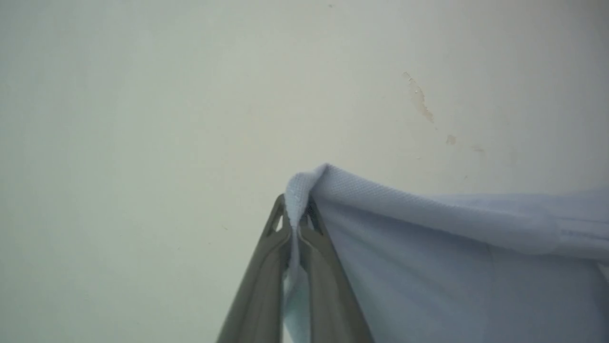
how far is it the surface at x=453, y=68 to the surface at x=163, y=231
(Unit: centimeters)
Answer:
58.7 centimeters
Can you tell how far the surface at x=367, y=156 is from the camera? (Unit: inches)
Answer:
16.5 inches
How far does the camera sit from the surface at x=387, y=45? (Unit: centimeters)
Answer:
44.3 centimeters
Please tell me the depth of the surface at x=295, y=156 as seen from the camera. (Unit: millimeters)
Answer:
407 millimeters
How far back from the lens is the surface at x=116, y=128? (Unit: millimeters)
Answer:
380 millimeters
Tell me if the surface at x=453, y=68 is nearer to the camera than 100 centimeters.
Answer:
yep
